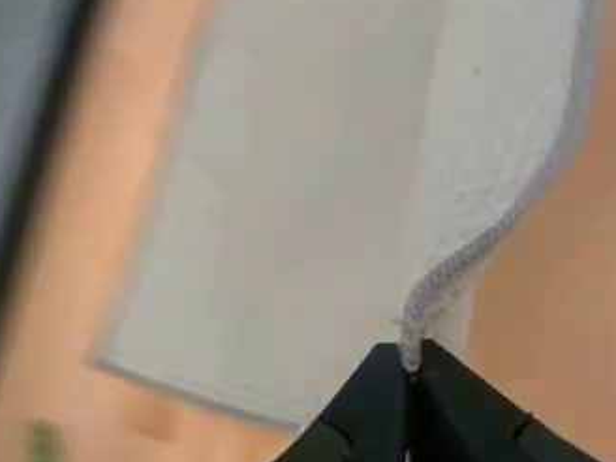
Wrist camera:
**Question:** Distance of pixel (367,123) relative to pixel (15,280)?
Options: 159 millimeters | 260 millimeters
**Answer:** 260 millimeters

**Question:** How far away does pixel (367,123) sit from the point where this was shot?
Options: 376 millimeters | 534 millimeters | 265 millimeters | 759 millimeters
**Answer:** 376 millimeters

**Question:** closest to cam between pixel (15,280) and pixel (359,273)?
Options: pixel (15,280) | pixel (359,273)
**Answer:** pixel (359,273)

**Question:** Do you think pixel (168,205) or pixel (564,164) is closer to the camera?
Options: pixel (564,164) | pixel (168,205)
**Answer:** pixel (564,164)

